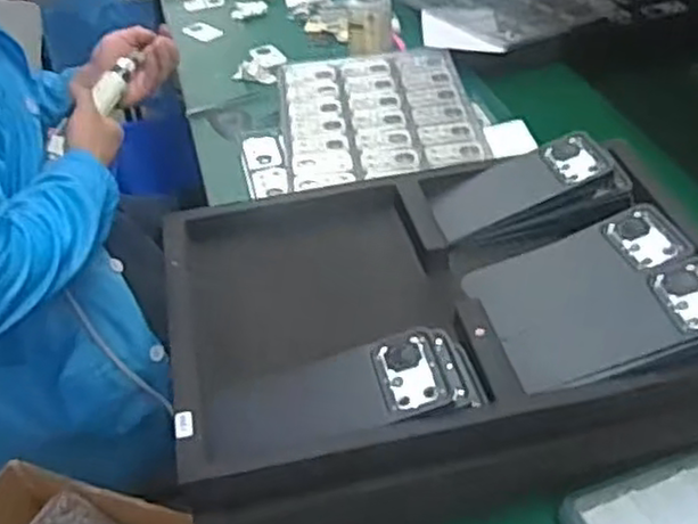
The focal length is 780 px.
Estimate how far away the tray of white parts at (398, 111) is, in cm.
95.6
